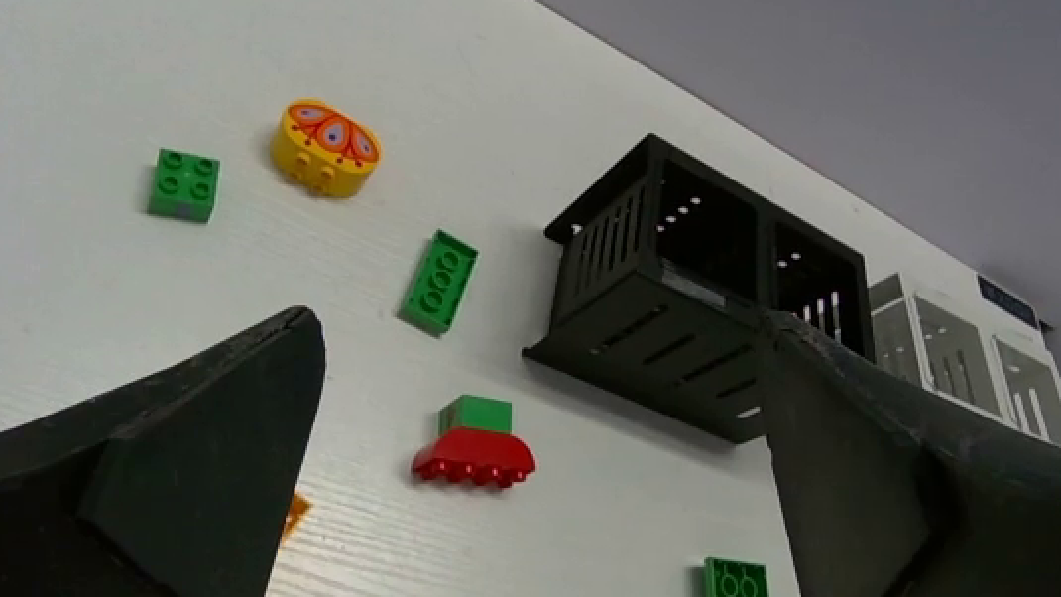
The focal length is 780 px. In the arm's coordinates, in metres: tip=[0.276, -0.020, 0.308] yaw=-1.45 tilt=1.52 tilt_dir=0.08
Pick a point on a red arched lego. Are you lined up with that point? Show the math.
Red arched lego: pixel (474, 455)
Where the gripper would land if it went straight down: (198, 595)
Offset right in the picture ≈ 0.117 m
Offset up in the picture ≈ 0.079 m
Picture right, in the arm's axes = (cos(yaw), sin(yaw)) = (cos(-1.45), sin(-1.45)) = (0.121, -0.993)
Picture up, in the arm's axes = (-sin(yaw), cos(yaw)) = (0.993, 0.121)
Move = offset right × picture right + offset up × picture up = 0.117 × (0.121, -0.993) + 0.079 × (0.993, 0.121) = (0.093, -0.107) m
Goal = tip + move = (0.276, -0.020) + (0.093, -0.107) = (0.369, -0.127) m
Length of the move = √(0.093² + (-0.107)²) = 0.142 m
Lined up (within 0.02 m)? 0.142 ≥ 0.02, so no
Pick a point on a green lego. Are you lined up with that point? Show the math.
Green lego: pixel (185, 183)
Where the gripper would land if it went straight down: (198, 595)
Offset right in the picture ≈ -0.065 m
Offset up in the picture ≈ 0.197 m
Picture right, in the arm's axes = (cos(yaw), sin(yaw)) = (cos(-1.45), sin(-1.45)) = (0.121, -0.993)
Picture up, in the arm's axes = (-sin(yaw), cos(yaw)) = (0.993, 0.121)
Move = offset right × picture right + offset up × picture up = -0.065 × (0.121, -0.993) + 0.197 × (0.993, 0.121) = (0.188, 0.088) m
Goal = tip + move = (0.276, -0.020) + (0.188, 0.088) = (0.464, 0.068) m
Length of the move = √(0.188² + 0.088²) = 0.208 m
Lined up (within 0.02 m)? 0.208 ≥ 0.02, so no
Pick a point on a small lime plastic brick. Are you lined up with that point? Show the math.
Small lime plastic brick: pixel (734, 584)
Where the gripper would land if it went straight down: (198, 595)
Offset right in the picture ≈ 0.311 m
Offset up in the picture ≈ 0.038 m
Picture right, in the arm's axes = (cos(yaw), sin(yaw)) = (cos(-1.45), sin(-1.45)) = (0.121, -0.993)
Picture up, in the arm's axes = (-sin(yaw), cos(yaw)) = (0.993, 0.121)
Move = offset right × picture right + offset up × picture up = 0.311 × (0.121, -0.993) + 0.038 × (0.993, 0.121) = (0.075, -0.304) m
Goal = tip + move = (0.276, -0.020) + (0.075, -0.304) = (0.351, -0.324) m
Length of the move = √(0.075² + (-0.304)²) = 0.313 m
Lined up (within 0.02 m)? 0.313 ≥ 0.02, so no
